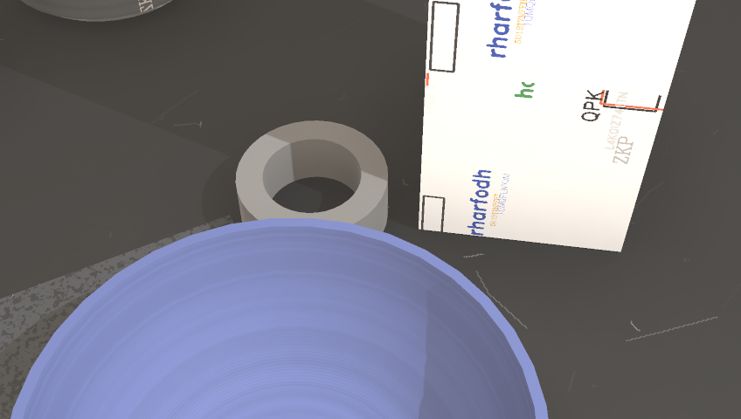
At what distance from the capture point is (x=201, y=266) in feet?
0.932

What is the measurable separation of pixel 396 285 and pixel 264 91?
0.417 feet

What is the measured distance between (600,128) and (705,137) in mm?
92

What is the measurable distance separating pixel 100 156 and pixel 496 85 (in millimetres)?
153

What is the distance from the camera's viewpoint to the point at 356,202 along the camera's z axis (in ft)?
1.059

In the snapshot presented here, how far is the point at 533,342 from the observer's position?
0.311 m

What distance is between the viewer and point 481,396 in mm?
270

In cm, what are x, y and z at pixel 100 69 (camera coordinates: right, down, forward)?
(-10.3, -5.4, 39.1)

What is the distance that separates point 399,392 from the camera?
28.9cm

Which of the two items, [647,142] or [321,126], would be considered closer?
[647,142]

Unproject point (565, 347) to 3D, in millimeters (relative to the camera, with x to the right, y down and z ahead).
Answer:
(59, 42, 310)

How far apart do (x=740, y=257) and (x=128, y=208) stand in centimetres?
20.3

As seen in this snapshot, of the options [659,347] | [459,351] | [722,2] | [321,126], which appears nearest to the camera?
[459,351]

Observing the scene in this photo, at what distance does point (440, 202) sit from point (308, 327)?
0.063 metres

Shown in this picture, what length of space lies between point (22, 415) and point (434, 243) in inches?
5.66

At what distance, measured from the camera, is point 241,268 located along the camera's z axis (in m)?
0.289

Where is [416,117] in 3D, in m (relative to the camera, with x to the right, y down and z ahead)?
(0.017, -0.034, 0.373)

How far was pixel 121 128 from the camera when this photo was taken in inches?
14.60

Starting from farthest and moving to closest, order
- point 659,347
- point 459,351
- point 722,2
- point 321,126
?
point 722,2
point 321,126
point 659,347
point 459,351

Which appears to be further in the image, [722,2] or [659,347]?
[722,2]

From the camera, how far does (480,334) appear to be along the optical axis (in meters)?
0.269

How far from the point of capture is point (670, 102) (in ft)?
1.238

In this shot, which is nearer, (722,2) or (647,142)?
(647,142)
